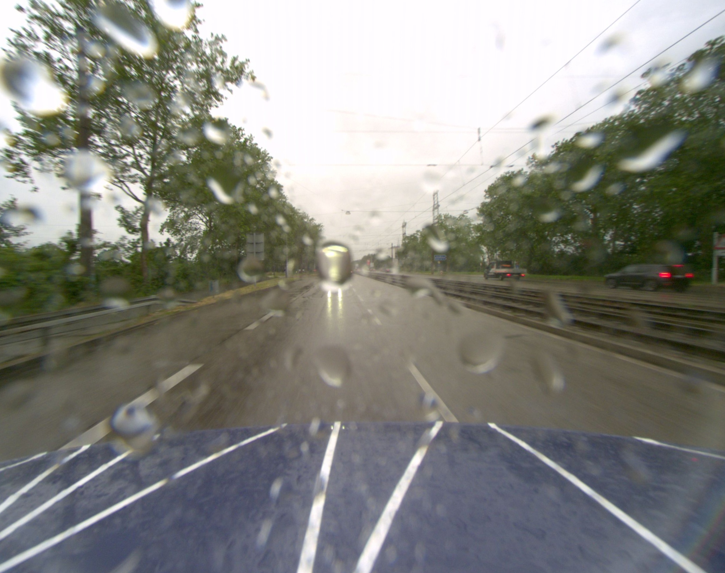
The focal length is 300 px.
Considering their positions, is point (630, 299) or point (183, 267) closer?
point (630, 299)

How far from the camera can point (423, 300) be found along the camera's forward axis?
44.0 feet

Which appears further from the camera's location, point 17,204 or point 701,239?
point 701,239

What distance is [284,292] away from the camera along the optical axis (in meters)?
21.8

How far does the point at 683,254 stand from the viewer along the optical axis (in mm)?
28325

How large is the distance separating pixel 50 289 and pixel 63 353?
7.03 m

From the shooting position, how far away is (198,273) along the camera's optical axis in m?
26.5

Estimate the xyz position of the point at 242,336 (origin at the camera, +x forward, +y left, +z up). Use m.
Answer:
(7.45, 3.06, -1.25)

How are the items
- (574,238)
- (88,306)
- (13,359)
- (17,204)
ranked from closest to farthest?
(13,359) < (88,306) < (17,204) < (574,238)

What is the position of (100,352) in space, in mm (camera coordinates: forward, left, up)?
(6254, 5809, -1468)

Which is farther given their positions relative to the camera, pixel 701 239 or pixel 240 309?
pixel 701 239

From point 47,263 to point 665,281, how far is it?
30382 millimetres

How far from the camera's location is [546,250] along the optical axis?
41009mm

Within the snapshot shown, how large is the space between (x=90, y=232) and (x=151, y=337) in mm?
8037

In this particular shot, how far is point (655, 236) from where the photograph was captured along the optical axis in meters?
29.4

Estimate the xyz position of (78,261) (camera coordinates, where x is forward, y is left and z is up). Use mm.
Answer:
(11473, 11798, 1038)

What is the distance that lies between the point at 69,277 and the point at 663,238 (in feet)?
137

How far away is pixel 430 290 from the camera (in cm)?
1839

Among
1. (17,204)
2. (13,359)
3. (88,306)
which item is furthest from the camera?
(17,204)

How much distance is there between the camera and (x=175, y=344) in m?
6.78

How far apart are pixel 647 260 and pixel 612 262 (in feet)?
17.2

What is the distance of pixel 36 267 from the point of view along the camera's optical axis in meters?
9.11

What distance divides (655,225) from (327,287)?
1094 inches
